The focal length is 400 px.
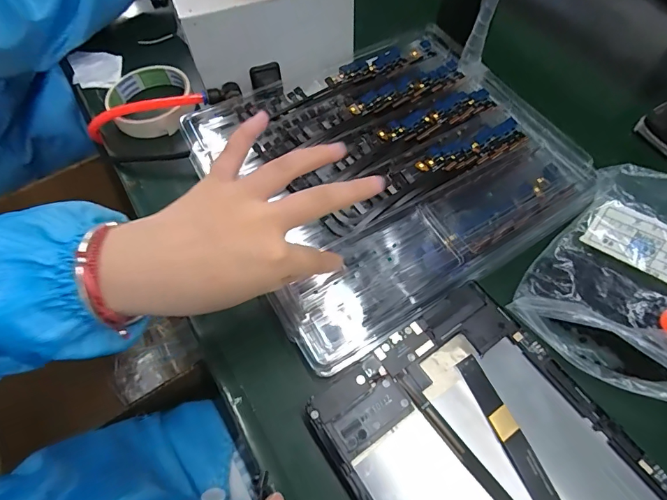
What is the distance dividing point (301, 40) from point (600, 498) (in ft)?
1.365

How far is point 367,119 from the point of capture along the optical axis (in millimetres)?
339

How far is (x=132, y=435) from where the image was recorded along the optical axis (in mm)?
396

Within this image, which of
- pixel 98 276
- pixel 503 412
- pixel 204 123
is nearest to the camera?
pixel 98 276

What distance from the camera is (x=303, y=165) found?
23.4 cm

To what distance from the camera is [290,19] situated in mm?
358

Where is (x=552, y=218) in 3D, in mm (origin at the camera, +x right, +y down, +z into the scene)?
(170, -24, 310)

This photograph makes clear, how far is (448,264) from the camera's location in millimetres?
288

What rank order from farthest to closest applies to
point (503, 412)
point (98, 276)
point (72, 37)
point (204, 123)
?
1. point (72, 37)
2. point (204, 123)
3. point (503, 412)
4. point (98, 276)

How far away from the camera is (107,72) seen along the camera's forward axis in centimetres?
45.0

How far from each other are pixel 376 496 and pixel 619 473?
0.140 m

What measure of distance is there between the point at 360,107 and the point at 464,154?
99 mm

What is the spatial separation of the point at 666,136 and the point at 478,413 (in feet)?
1.061

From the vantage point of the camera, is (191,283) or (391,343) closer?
(191,283)

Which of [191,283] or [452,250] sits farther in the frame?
[452,250]

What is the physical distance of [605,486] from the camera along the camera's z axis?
0.225 metres

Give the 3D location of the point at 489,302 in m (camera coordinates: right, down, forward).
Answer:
(0.108, 0.037, 0.277)

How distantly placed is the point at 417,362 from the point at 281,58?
1.022 feet

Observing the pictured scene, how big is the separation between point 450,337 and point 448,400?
0.040 meters

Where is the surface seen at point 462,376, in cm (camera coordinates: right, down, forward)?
(8.3, 8.2, 25.6)

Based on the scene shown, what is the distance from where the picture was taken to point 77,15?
43.3 cm

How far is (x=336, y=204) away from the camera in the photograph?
0.237 metres

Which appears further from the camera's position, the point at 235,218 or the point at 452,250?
the point at 452,250
